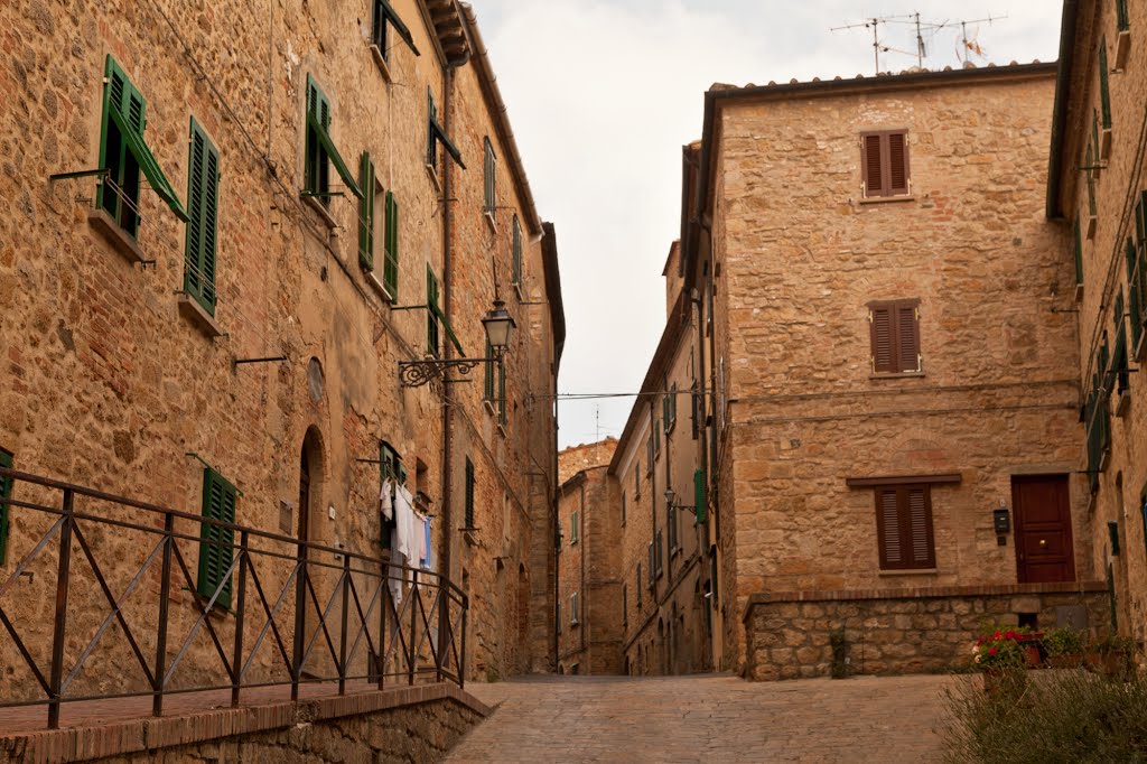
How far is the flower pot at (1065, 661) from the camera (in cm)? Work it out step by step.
Edge pixels: (1047, 663), (1083, 660)
Physical size ≈ 30.5 cm
Apparent size = √((1083 - 1047)² + (663 - 660)²) = 36 px
Focal length ≈ 1530 px
Depth = focal length × physical size / apparent size = 1530 × 30.5 / 36 = 1296.2 cm
